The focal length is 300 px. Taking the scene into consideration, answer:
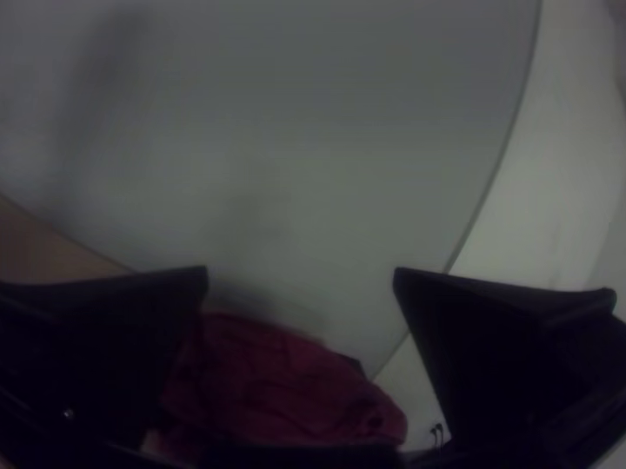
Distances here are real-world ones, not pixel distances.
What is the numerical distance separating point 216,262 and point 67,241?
32.8 cm

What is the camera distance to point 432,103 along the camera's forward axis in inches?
22.52

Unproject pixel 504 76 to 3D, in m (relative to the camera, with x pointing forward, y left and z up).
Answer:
(0.572, -0.503, 0.387)

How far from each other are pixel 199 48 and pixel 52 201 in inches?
19.63

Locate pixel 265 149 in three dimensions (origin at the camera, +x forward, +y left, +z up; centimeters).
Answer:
(55.5, 9.1, 16.3)

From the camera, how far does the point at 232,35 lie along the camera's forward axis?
46.1 cm

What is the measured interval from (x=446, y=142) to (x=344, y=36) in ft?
1.065

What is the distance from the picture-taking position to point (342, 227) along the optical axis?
645 millimetres

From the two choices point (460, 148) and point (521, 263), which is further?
point (521, 263)

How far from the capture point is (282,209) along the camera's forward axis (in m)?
0.607

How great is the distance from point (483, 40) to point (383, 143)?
39.7 cm

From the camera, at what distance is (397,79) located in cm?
54.1

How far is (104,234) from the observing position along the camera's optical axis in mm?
560

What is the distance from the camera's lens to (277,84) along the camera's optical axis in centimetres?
51.2

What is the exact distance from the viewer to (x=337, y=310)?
73.1cm

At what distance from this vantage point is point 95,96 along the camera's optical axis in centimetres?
45.0

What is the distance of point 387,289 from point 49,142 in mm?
898

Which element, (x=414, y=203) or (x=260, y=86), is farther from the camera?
(x=414, y=203)

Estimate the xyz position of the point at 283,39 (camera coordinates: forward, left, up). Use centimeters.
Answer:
(47.9, 5.4, 37.0)

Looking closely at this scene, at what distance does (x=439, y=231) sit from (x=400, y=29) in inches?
18.90

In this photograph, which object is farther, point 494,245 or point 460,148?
point 494,245
